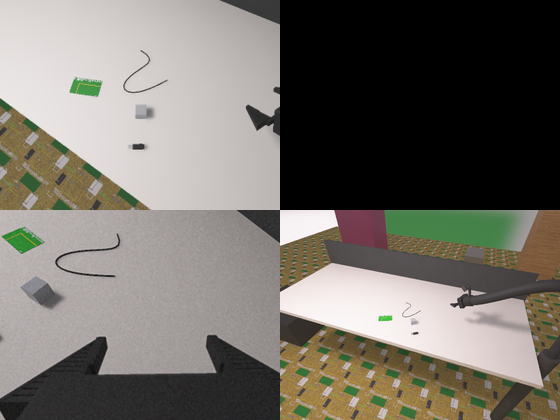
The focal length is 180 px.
(1) How far into the scene is the block @ (37, 290), counting from the camera? Tell me briefly.
Solution: Maybe 299 millimeters.
(2) Estimate, in the real 3D scene, the distance from the surface at (205, 359) to the block @ (37, 290). Tell me briefly.
Solution: approx 282 millimeters
(3) What distance separates the surface at (237, 220) from the camera? Tell me briefly.
Solution: I'd estimate 457 millimeters.
(4) Is the card @ (23, 239) at less than 200 millimeters from the camera?
Solution: No
